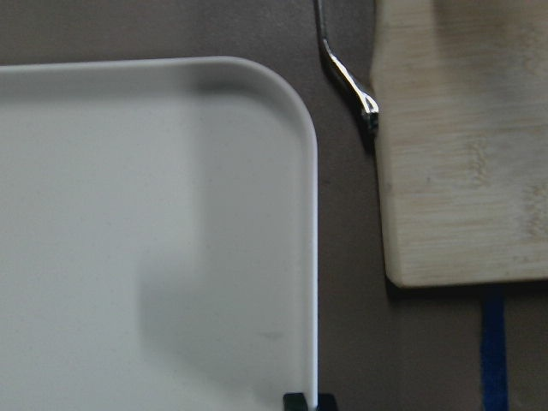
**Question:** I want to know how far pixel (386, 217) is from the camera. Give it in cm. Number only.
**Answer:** 14.8

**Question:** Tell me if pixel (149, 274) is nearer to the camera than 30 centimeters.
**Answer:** Yes

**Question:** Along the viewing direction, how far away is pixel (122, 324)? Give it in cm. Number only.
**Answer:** 16.5

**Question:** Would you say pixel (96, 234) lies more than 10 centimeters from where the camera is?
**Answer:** Yes

